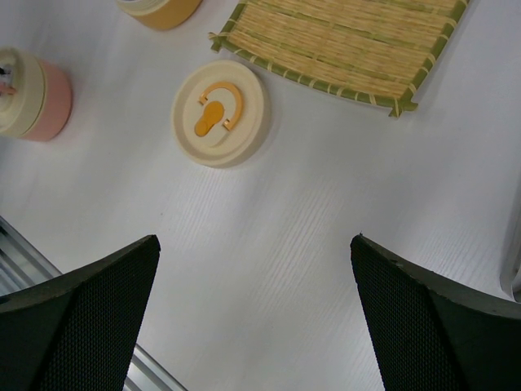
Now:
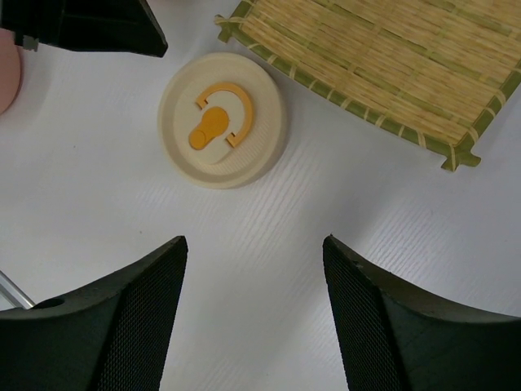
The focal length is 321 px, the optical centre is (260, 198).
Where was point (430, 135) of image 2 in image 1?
[379, 94]
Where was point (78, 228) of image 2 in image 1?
[112, 217]
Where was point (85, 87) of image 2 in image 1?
[117, 105]
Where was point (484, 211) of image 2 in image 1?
[437, 153]
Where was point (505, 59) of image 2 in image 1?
[431, 29]
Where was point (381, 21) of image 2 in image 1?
[334, 19]
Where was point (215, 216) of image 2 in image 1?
[219, 191]
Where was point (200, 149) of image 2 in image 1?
[203, 136]
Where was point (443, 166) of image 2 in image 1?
[389, 115]
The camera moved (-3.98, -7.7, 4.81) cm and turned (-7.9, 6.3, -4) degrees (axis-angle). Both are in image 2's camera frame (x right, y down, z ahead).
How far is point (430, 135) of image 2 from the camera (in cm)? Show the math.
Match in image 1: (379, 94)
Lens distortion: small
With the camera's turn undone = (379, 94) rotated by (7.9, -6.3, 4) degrees = (354, 55)
Shift in y = 55 - 135 = -80 px
Pixels from centre = 55 - 198 = -143 px
Depth = (focal length * move down - pixels from centre * move ahead) / shift = (321 * (-7.7) - (-143) * 4.81) / (-80) = (-2471.7 - (-687.83)) / (-80) = -1783.87 / (-80) = 22.3 cm
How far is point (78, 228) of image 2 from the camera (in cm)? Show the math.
Match in image 1: (112, 217)
Lens distortion: small
With the camera's turn undone = (112, 217) rotated by (7.9, -6.3, 4) degrees = (67, 160)
Shift in y = 160 - 228 = -68 px
Pixels from centre = 160 - 198 = -38 px
Depth = (focal length * move down - pixels from centre * move ahead) / shift = (321 * (-7.7) - (-38) * 4.81) / (-68) = (-2471.7 - (-182.78)) / (-68) = -2288.92 / (-68) = 33.7 cm
